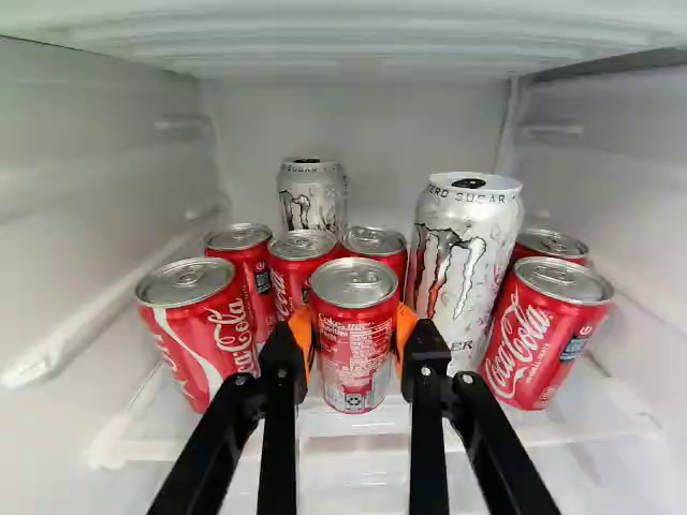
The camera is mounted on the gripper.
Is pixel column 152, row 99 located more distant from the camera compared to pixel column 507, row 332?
yes
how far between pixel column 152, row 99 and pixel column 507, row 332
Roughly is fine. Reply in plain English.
Taking depth into account, pixel column 152, row 99 and pixel column 507, row 332 are 0.34 m apart.
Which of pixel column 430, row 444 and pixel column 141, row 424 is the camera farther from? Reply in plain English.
From the camera's viewpoint, the farther of pixel column 430, row 444 and pixel column 141, row 424 is pixel column 141, row 424.
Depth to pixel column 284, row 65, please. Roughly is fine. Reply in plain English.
Seen from the camera, pixel column 284, row 65 lies at a depth of 0.20 m.
